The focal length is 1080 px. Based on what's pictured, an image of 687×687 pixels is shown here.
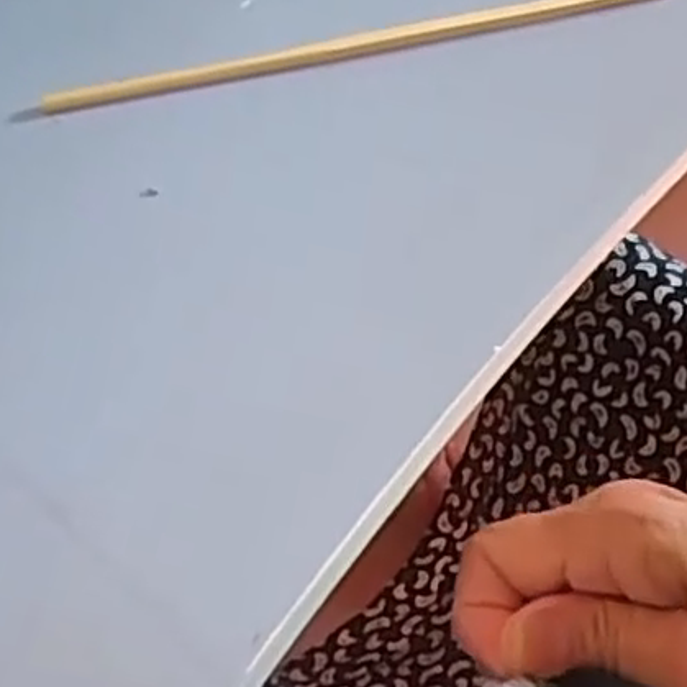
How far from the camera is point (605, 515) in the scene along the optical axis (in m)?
0.281

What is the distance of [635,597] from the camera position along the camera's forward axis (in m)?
0.280

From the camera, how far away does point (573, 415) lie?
0.569m

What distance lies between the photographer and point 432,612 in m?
0.594

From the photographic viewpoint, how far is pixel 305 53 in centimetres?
37.1

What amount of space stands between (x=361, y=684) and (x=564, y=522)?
30.6cm

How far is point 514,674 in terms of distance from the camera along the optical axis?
0.283 m

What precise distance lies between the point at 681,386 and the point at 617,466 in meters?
0.055

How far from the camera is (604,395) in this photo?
55.7cm

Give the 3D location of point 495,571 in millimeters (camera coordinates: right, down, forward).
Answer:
(43, 63, 301)

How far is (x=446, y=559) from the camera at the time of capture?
61.1 centimetres

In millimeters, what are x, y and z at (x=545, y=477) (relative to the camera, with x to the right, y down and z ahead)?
(109, 72, 576)

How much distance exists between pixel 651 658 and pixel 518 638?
0.115 feet

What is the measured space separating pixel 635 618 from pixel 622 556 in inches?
0.66

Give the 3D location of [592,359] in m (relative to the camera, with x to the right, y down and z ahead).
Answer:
(0.132, 0.009, 0.562)

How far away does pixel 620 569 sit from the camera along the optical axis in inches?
10.94
